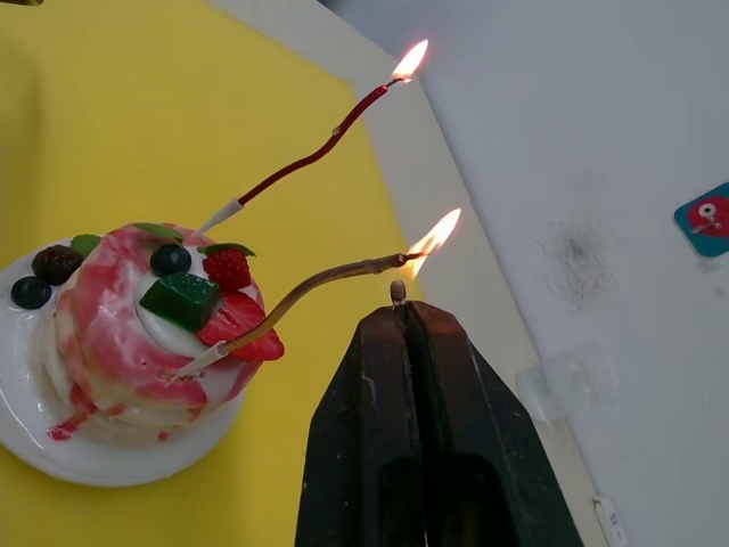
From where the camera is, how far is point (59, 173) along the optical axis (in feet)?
0.803

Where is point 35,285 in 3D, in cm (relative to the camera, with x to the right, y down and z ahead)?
(-14.3, 0.3, 19.0)

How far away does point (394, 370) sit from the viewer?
71 millimetres

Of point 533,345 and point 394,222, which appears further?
point 533,345

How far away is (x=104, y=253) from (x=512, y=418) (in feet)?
0.533

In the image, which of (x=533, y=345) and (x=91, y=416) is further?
(x=533, y=345)

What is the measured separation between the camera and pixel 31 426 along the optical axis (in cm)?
17.4

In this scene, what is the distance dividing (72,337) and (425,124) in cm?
63.9

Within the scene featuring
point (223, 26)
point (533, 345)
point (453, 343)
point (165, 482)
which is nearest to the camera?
point (453, 343)

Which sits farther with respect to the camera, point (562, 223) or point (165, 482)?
point (562, 223)

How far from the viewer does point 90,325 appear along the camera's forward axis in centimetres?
15.7

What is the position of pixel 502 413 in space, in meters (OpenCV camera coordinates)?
(0.020, 0.020, 0.066)

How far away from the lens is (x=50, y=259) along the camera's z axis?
0.642 feet

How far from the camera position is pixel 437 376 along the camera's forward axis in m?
0.069

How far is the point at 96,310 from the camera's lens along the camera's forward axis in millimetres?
157

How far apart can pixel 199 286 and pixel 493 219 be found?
0.713 meters

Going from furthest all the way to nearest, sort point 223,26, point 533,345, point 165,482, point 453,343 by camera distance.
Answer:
1. point 533,345
2. point 223,26
3. point 165,482
4. point 453,343

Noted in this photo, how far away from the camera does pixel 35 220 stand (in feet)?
0.744

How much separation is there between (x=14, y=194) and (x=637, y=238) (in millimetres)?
713

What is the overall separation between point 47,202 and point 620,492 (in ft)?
2.407

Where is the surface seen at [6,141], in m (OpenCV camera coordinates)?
(-0.189, -0.071, 0.231)

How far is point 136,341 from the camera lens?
0.519 ft

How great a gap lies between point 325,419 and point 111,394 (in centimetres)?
13.3
